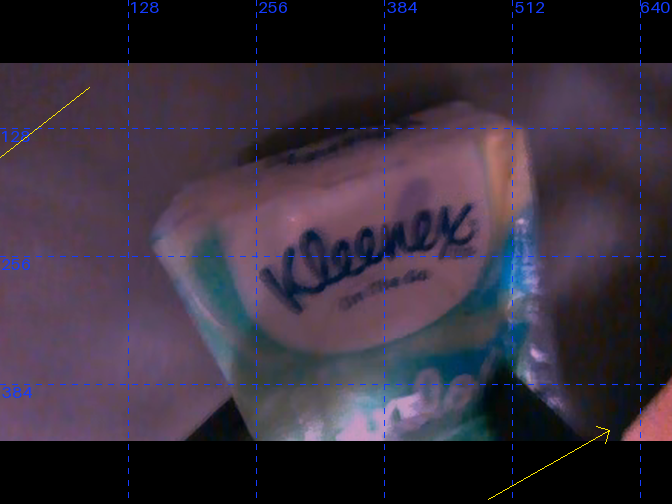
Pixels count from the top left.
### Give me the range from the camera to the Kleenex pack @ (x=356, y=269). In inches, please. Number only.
2.7

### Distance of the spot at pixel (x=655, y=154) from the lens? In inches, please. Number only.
4.7

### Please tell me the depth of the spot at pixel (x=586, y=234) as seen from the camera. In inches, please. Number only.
5.1

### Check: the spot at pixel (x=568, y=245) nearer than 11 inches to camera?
Yes.

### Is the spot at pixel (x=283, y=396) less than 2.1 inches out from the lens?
No.

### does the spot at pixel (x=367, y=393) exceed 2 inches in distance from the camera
Yes.

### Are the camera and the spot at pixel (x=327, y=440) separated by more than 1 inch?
Yes.

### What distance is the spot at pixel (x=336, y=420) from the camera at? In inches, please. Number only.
2.9

